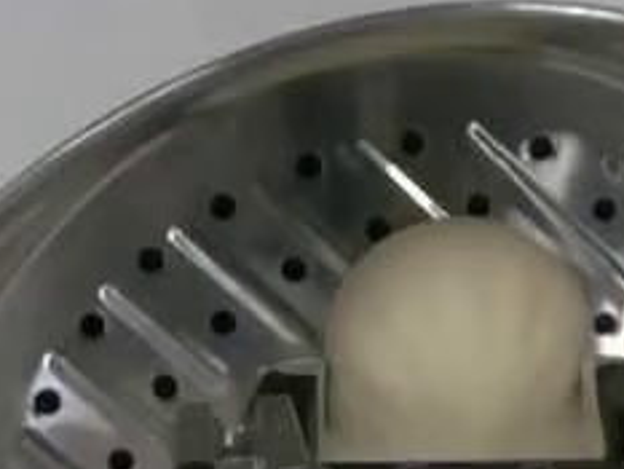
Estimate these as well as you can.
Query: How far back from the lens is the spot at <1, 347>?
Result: Around 23.7 centimeters.
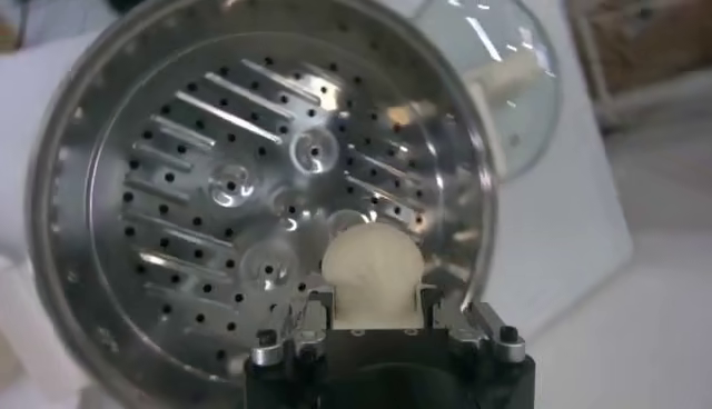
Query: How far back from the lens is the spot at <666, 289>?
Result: Around 60.1 centimeters.
